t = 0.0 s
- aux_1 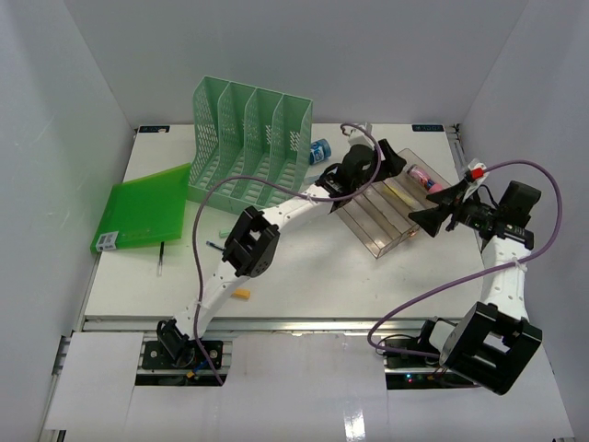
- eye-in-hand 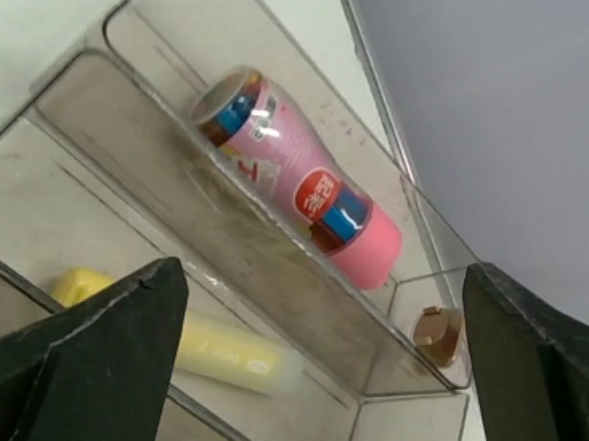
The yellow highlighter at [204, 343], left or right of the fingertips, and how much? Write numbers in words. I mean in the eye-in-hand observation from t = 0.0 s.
Left fifty-three millimetres
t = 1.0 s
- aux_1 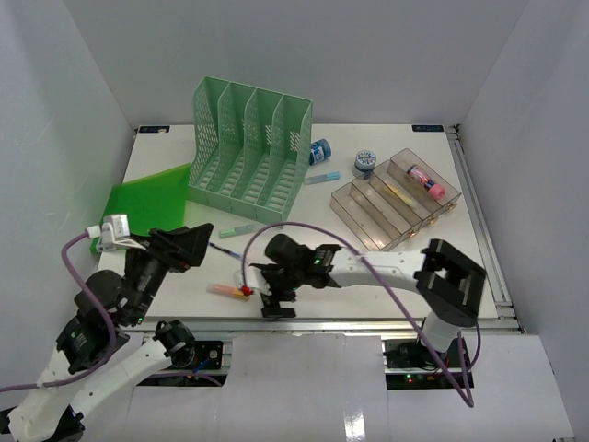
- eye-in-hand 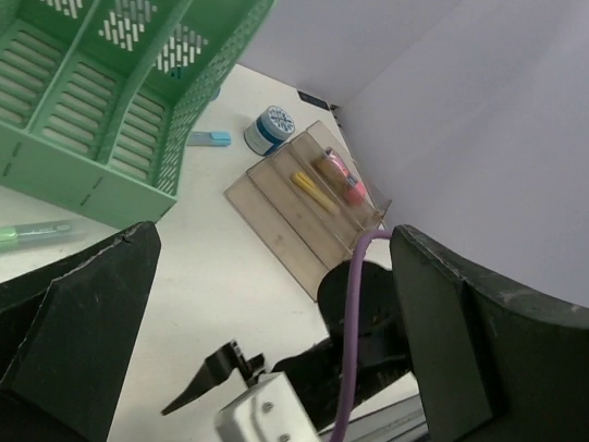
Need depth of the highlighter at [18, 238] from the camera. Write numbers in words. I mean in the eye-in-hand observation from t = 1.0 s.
Four hundred sixteen millimetres
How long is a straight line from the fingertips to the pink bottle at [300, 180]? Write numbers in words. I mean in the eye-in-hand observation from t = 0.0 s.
One hundred forty-five millimetres
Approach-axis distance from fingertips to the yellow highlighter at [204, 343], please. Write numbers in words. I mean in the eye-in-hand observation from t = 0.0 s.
Forty millimetres
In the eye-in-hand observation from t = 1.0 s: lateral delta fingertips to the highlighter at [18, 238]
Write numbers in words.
Left two hundred sixty millimetres
